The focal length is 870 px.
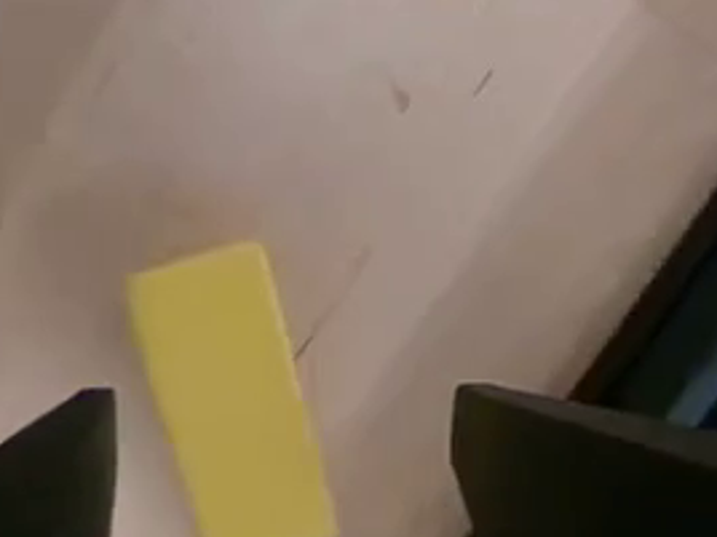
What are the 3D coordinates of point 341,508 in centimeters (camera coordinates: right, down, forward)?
(-0.4, 4.3, 15.8)

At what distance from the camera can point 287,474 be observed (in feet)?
0.467

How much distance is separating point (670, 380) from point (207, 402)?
0.080 meters

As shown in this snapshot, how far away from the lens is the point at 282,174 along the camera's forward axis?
0.458 ft

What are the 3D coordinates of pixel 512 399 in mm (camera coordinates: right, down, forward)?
(16, 14, 96)

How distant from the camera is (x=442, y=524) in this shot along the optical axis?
16.6 centimetres

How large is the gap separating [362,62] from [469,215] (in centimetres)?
3.2

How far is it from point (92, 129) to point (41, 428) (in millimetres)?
56

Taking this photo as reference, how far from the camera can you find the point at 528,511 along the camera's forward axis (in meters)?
0.089

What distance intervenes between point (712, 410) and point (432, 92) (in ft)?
0.236

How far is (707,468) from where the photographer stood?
7.2 centimetres

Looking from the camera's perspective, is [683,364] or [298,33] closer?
[298,33]

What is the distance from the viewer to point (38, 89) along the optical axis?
0.124 m

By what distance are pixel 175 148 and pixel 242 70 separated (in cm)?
1.6

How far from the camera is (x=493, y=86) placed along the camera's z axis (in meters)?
0.147

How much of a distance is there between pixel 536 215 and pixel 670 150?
26 mm

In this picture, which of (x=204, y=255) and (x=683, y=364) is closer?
(x=204, y=255)

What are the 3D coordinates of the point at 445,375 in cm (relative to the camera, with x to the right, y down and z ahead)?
(1.4, 1.9, 15.8)

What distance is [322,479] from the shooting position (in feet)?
0.474

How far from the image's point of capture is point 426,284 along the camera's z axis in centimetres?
15.2
